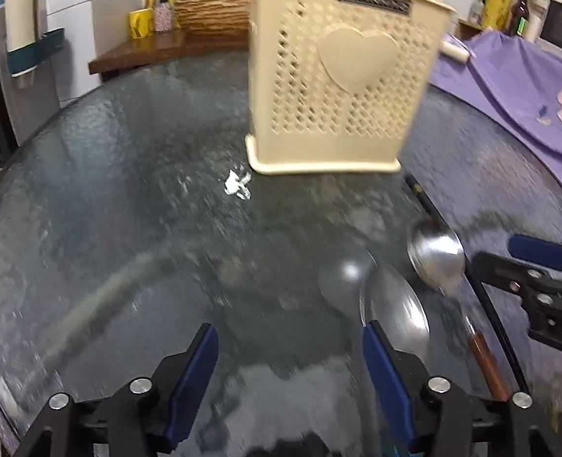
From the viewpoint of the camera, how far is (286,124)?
208 millimetres

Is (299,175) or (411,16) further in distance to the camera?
(299,175)

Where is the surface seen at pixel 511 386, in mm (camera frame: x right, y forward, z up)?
(133, 118, -89)

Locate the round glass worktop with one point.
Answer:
[106, 193]

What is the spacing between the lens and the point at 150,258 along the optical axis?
17.1cm

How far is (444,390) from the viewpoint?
6.3cm

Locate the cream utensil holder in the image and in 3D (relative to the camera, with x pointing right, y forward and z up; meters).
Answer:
(336, 80), at (0.036, 0.184, 0.100)

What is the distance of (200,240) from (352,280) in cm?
9.6

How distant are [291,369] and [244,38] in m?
0.774

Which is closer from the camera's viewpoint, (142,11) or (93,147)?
(93,147)

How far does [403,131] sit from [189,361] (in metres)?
0.226

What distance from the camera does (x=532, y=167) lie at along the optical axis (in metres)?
0.333

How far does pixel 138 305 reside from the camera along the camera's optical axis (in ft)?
0.487

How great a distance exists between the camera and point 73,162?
24.5 cm

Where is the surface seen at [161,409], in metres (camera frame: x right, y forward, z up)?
(-0.032, 0.064, -0.046)

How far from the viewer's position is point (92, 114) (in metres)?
0.327

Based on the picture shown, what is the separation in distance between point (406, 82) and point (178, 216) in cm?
18.9

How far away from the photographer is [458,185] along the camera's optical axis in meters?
0.256

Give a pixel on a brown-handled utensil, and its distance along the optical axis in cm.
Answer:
(484, 361), 12.4 cm

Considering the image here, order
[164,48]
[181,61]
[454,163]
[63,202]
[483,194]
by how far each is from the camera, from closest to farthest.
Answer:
[63,202] → [483,194] → [454,163] → [181,61] → [164,48]
